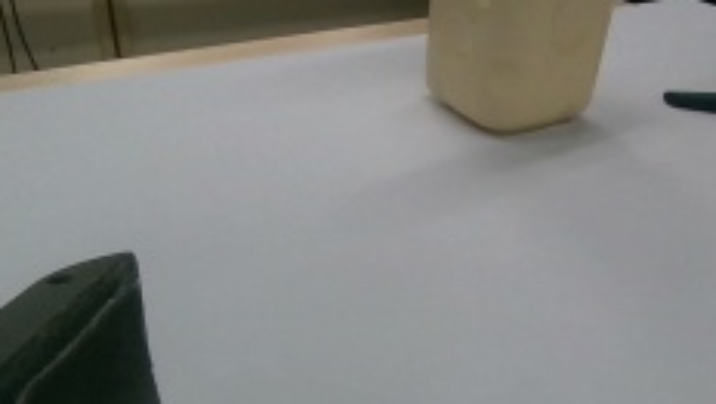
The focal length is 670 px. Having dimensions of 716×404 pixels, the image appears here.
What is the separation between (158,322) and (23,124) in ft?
0.630

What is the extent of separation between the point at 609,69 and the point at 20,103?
38.5 centimetres

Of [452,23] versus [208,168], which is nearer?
[208,168]

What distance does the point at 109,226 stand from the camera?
0.936 feet

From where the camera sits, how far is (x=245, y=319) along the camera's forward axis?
0.777ft

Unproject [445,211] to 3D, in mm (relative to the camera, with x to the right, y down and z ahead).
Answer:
(40, 4, 304)

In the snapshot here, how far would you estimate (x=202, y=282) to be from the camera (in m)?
0.255

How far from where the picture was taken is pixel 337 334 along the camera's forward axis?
23.0cm

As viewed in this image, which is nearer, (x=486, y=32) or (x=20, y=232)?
(x=20, y=232)

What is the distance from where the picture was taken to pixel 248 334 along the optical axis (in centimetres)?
22.9

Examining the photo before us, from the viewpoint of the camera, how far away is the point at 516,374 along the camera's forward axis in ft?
0.706

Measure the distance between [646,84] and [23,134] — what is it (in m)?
0.389

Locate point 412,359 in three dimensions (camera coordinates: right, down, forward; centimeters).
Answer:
(1.8, 5.3, 22.1)

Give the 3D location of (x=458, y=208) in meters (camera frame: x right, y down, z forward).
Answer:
(0.046, 0.003, 0.306)

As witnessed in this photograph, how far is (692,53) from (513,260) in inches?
13.72

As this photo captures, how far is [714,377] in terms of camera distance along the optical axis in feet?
0.708

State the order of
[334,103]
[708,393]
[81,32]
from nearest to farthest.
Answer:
[708,393] → [334,103] → [81,32]

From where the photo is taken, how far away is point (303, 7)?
1.705 metres

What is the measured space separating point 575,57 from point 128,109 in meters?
0.251

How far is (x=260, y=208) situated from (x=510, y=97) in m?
0.149

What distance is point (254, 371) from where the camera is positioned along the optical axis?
0.214m

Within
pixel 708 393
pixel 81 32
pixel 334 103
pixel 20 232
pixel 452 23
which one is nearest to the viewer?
pixel 708 393
